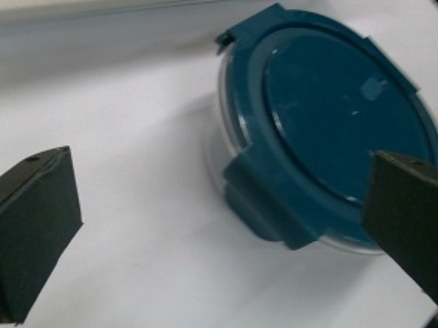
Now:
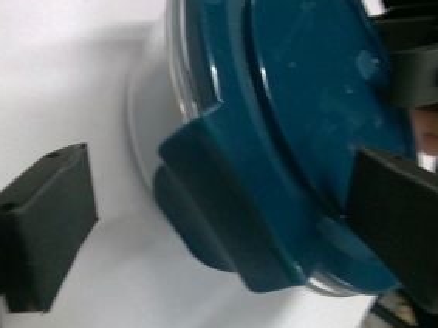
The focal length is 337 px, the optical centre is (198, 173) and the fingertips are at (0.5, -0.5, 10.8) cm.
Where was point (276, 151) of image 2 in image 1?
[292, 163]
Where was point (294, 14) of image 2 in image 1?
[300, 72]
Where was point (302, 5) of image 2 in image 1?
[307, 63]
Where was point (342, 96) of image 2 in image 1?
[350, 117]
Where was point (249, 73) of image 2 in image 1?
[269, 122]
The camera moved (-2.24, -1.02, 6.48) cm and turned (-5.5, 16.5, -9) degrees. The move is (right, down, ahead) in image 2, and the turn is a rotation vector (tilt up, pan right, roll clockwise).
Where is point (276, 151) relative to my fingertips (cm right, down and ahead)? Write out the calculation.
Match in image 1: (292, 163)
Lens distortion: small
With the camera's turn undone = (292, 163) rotated by (5.5, -16.5, 9) degrees = (196, 138)
Parallax in x = 196 − 276 = -80 px
Pixels from centre = 196 − 198 = -2 px
Depth = (focal length × move right − pixels from centre × move ahead) / parallax = (337 × (-2.24) − (-2) × 6.48) / (-80) = (-754.88 − (-12.96)) / (-80) = -741.92 / (-80) = 9.3 cm
Right of the camera = (x − centre x) × depth / focal length = (276 − 198) × 9.3 / 337 = 2.2 cm
Down from the camera = (y − centre y) × depth / focal length = (151 − 173) × 9.3 / 337 = -0.6 cm
Offset = (right, down, depth) − fingertips = (2.2, -0.6, 9.3) − (0.5, -0.5, 10.8) = (1.7, -0.1, -1.5) cm
Between the fingers? yes
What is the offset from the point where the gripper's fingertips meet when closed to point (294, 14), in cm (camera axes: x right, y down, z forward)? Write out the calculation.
Match in image 1: (300, 72)
Lens distortion: small
With the camera's turn undone = (300, 72) rotated by (5.5, -16.5, 9) degrees = (218, 51)
Parallax in x = 218 − 294 = -76 px
Pixels from centre = 218 − 198 = 20 px
Depth = (focal length × move right − pixels from centre × move ahead) / parallax = (337 × (-2.24) − 20 × 6.48) / (-76) = (-754.88 − 129.6) / (-76) = -884.48 / (-76) = 11.6 cm
Right of the camera = (x − centre x) × depth / focal length = (294 − 198) × 11.6 / 337 = 3.3 cm
Down from the camera = (y − centre y) × depth / focal length = (14 − 173) × 11.6 / 337 = -5.5 cm
Offset = (right, down, depth) − fingertips = (3.3, -5.5, 11.6) − (0.5, -0.5, 10.8) = (2.8, -5.0, 0.8) cm
Between the fingers? no
